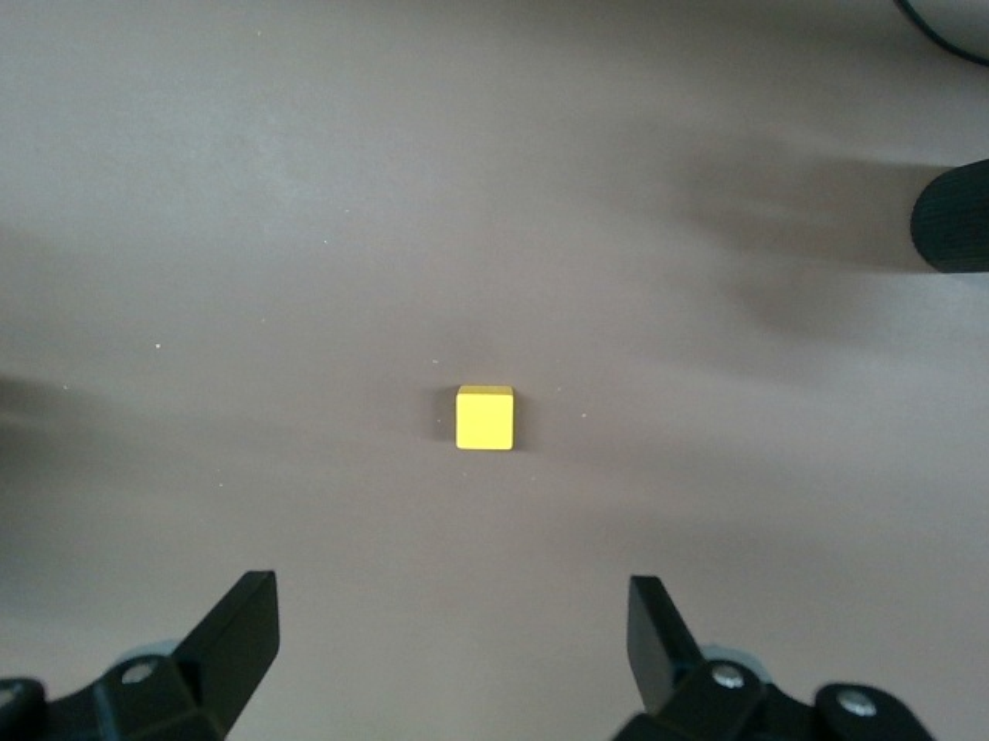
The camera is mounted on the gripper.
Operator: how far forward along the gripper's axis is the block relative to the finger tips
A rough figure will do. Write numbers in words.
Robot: Thirty-six centimetres.
